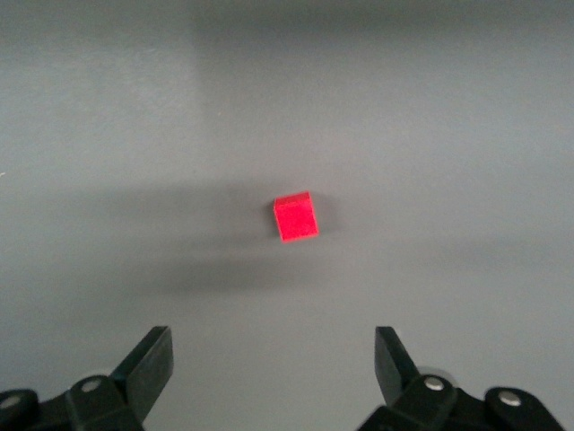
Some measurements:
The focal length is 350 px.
Depth estimate for the surface at [13, 115], please.
a: 48 centimeters
b: 32 centimeters
c: 109 centimeters
d: 72 centimeters
-> b: 32 centimeters
Along the viewing direction, how far away is the surface at [226, 175]?
a: 33 centimeters
b: 56 centimeters
-> a: 33 centimeters
What is the distance between the camera and the surface at [458, 289]?
a: 78 centimeters
b: 37 centimeters
-> b: 37 centimeters
